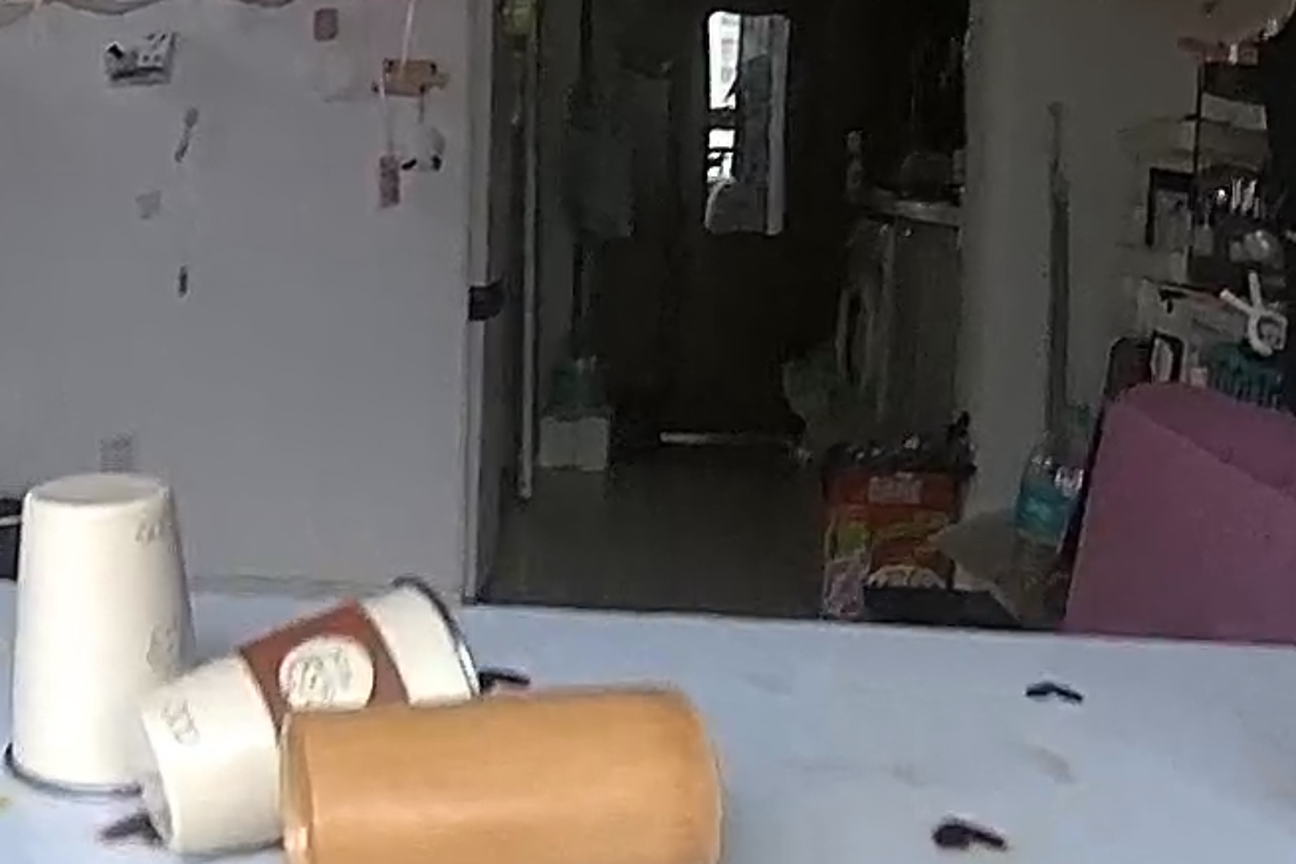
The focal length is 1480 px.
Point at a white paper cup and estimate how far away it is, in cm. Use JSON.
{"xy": [104, 575], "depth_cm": 50.8}
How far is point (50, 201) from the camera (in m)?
2.887
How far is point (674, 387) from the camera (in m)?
4.653
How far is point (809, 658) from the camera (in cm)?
68.9
